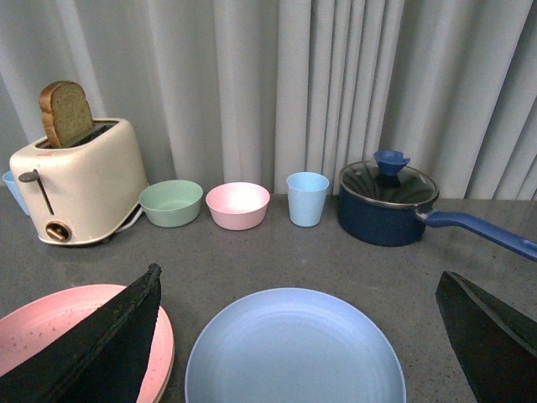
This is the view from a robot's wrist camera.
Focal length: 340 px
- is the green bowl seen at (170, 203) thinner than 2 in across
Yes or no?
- no
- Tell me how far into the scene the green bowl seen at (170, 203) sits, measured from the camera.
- 26.1 in
